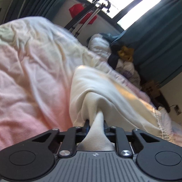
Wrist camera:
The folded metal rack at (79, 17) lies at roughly 27.3 in from the camera.
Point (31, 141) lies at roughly 2.6 in from the camera.
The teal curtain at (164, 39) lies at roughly 53.0 in from the camera.
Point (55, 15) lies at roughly 49.9 in from the camera.
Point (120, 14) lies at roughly 54.3 in from the camera.
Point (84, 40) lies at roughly 57.9 in from the camera.
